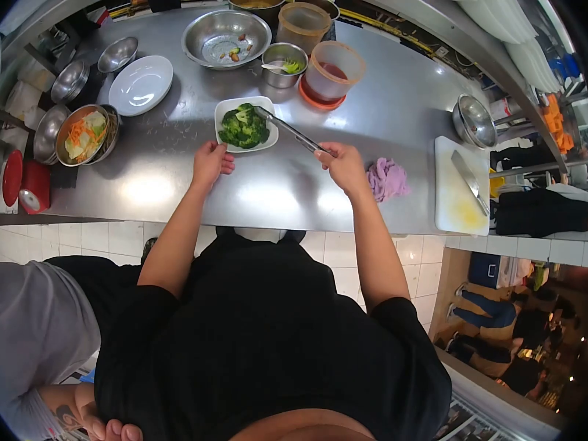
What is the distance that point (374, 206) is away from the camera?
39.2 cm

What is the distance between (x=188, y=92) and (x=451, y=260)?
8.348ft

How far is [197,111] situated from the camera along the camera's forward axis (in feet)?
1.690

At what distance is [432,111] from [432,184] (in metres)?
0.335

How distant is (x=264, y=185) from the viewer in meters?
0.575

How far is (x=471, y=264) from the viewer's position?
2130 millimetres

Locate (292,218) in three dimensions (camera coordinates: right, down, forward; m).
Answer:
(-0.005, -0.006, 0.614)

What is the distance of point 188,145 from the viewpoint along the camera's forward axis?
20.04 inches

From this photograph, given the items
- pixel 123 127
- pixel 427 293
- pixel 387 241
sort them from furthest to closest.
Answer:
pixel 427 293 > pixel 123 127 > pixel 387 241

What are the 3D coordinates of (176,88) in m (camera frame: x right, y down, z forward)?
(-0.330, -0.377, 0.496)

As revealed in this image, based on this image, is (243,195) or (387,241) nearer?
(387,241)

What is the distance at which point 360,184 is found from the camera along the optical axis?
387mm

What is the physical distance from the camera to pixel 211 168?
1.450 ft

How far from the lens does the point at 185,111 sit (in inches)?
19.92

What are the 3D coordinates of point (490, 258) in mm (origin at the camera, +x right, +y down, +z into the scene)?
(2259, 437, 1830)

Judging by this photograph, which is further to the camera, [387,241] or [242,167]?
[242,167]

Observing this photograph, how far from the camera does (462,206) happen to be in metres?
0.695

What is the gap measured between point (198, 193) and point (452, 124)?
0.993m

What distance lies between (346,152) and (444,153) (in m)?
0.551

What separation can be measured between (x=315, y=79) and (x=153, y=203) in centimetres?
53.9

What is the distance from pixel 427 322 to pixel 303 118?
2237 millimetres

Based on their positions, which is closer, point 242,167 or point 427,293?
point 242,167

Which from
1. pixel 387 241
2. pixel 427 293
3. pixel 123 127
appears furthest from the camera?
pixel 427 293
